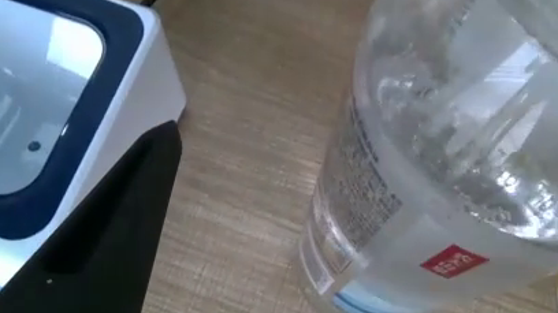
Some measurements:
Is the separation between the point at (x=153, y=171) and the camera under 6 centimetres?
nope
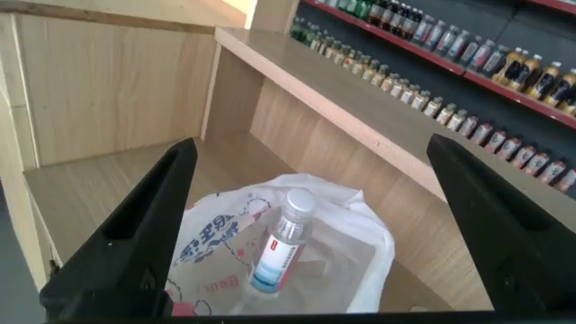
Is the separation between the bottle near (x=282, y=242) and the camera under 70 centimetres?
yep
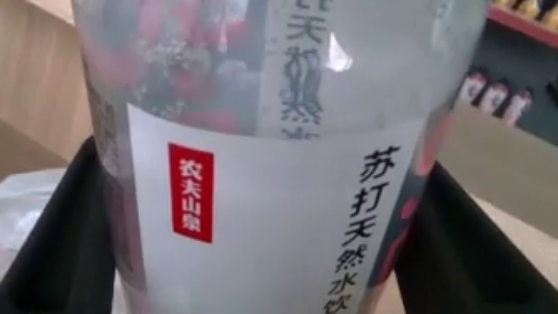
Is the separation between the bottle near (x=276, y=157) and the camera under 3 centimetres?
nope
